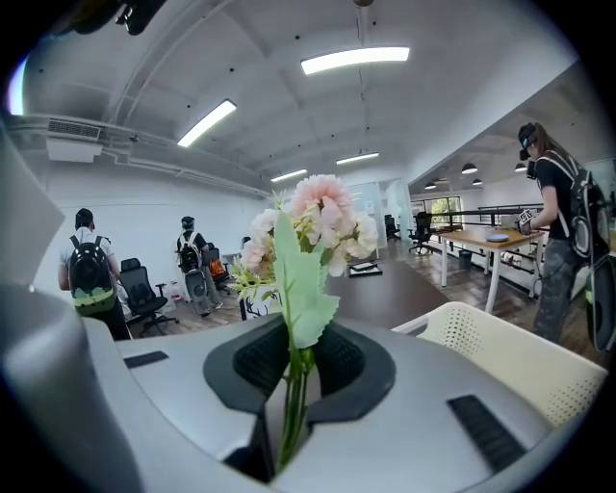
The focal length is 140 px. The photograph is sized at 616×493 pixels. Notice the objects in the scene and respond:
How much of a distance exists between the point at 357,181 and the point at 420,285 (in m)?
4.856

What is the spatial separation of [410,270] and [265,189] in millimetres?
5747

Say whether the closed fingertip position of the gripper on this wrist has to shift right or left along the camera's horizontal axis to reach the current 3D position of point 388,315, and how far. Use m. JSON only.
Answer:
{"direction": "right", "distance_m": 0.292}

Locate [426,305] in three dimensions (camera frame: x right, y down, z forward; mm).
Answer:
(432, 225, 405)

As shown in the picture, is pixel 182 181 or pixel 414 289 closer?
pixel 414 289

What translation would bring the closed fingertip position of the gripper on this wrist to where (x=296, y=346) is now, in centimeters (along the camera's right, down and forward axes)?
(0.1, 1.7, -2.1)

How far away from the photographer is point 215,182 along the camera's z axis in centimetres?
354.0

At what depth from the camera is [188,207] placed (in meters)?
2.980

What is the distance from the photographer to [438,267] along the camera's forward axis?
7.409 feet

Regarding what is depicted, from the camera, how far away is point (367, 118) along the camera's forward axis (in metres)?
2.820

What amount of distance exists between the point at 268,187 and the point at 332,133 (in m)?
3.265

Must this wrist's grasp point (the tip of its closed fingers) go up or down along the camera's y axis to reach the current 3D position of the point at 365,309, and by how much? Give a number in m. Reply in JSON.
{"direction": "down", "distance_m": 0.201}

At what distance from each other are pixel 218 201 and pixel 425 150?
18.881 feet

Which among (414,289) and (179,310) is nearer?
(414,289)

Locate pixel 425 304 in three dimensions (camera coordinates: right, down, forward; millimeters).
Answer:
(432, 224, 410)

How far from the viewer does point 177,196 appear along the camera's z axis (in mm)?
2714

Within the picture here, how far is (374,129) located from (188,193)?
205.42 inches

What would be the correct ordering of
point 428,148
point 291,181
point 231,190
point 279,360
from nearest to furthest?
1. point 279,360
2. point 428,148
3. point 231,190
4. point 291,181

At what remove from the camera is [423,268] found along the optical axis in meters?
2.397

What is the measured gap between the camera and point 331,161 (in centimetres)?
476.4

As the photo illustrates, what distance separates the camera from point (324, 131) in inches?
133.90

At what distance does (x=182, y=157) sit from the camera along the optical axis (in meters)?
2.498

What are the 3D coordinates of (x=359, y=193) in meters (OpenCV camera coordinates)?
(1.851, -1.690, 4.666)

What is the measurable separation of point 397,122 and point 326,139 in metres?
2.006

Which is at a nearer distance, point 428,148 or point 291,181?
point 428,148

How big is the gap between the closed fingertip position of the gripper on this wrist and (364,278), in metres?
0.774

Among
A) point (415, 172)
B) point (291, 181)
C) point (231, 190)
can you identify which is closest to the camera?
point (415, 172)
